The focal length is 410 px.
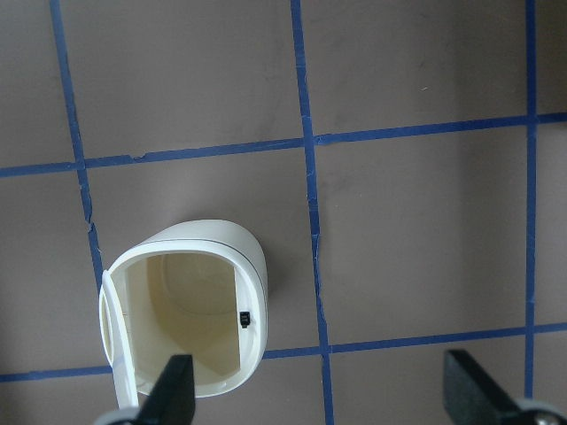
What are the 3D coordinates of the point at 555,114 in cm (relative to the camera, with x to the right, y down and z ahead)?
(28.0, -10.0, 42.9)

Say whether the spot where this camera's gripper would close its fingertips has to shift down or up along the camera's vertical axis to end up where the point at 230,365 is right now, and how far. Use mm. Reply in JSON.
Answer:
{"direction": "down", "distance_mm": 74}

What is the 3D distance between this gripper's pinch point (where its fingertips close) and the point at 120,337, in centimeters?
21.4

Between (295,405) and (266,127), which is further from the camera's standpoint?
(295,405)

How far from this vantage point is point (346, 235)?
450 millimetres

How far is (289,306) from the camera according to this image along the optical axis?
0.463m

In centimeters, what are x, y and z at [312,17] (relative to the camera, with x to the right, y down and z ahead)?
(2.3, -19.3, 41.0)

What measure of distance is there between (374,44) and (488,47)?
0.117m

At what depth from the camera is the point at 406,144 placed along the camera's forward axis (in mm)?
433

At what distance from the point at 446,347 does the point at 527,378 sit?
108 millimetres

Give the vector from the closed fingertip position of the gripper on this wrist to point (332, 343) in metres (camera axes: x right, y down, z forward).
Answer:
(0.040, 0.095, 0.312)

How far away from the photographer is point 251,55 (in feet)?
1.363

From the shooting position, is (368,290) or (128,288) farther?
(368,290)

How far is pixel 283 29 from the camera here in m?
0.411

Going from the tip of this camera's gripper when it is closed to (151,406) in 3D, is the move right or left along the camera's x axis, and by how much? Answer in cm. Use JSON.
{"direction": "left", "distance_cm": 4.8}

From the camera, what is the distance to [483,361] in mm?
477

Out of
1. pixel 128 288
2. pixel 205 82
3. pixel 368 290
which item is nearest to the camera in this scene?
pixel 128 288

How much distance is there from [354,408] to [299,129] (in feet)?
1.090

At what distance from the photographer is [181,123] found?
42.7 centimetres

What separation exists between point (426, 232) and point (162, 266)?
290 mm

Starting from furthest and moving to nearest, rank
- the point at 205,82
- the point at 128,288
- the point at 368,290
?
1. the point at 368,290
2. the point at 205,82
3. the point at 128,288

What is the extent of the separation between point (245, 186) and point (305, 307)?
0.153 m

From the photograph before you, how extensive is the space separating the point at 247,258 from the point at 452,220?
0.782 ft

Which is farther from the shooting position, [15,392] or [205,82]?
[15,392]

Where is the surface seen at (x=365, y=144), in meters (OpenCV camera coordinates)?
(0.081, -0.069, 0.433)

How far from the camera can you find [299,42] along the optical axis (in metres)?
0.414

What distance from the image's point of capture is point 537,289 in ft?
1.516
